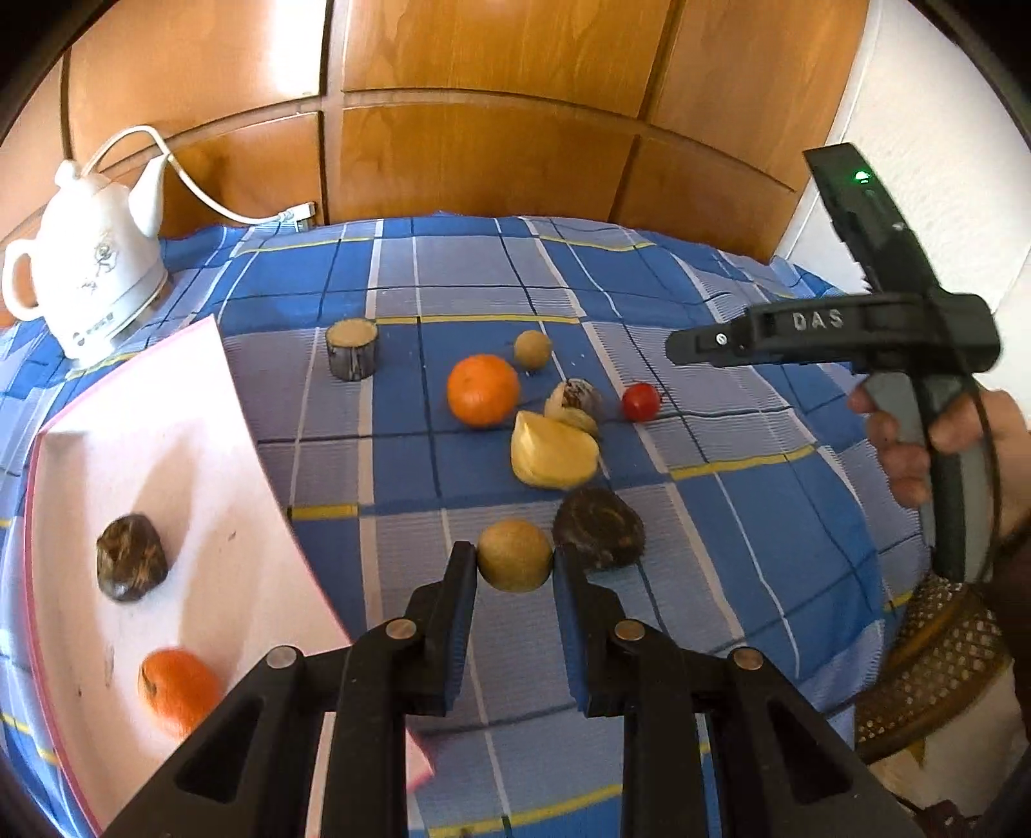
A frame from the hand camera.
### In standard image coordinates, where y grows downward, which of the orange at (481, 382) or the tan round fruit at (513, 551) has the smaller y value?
The orange

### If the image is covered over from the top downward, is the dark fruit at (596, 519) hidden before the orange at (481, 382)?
No

